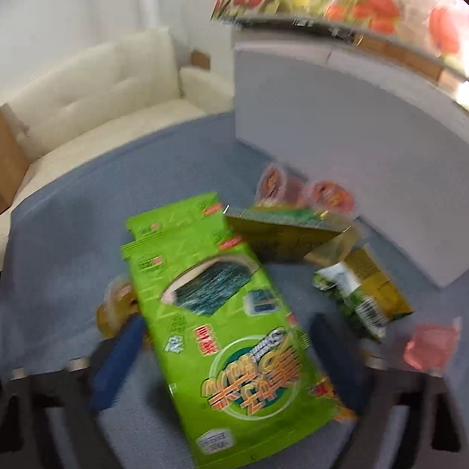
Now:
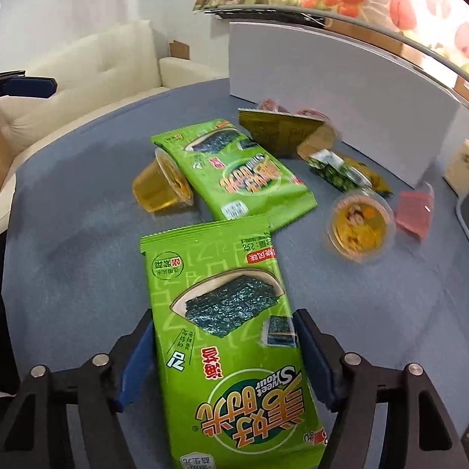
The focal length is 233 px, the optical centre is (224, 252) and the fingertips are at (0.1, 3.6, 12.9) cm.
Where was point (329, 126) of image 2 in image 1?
[350, 228]
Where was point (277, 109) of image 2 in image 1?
[283, 192]
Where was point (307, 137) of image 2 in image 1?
[316, 247]
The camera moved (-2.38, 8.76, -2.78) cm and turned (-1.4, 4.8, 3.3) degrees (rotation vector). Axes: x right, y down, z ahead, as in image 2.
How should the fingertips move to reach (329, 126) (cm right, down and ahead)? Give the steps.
Match in image 1: (350, 228)
Lens distortion: too large to triangulate
Depth by eye: about 16.8 cm
Right of the camera: about 9.2 cm
Down from the camera: about -11.1 cm
Offset = (right, down, depth) - fingertips = (9.2, -11.1, 16.8) - (0.1, 3.6, 12.9) = (9.1, -14.7, 3.9) cm
Would the fingertips close on that exact spot? no
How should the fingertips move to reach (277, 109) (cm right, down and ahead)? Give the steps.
Match in image 1: (283, 192)
Lens distortion: too large to triangulate
Depth by eye: about 19.7 cm
Right of the camera: about 5.3 cm
Down from the camera: about -14.3 cm
Offset = (right, down, depth) - fingertips = (5.3, -14.3, 19.7) - (0.1, 3.6, 12.9) = (5.2, -17.9, 6.8) cm
Would the fingertips close on that exact spot? no
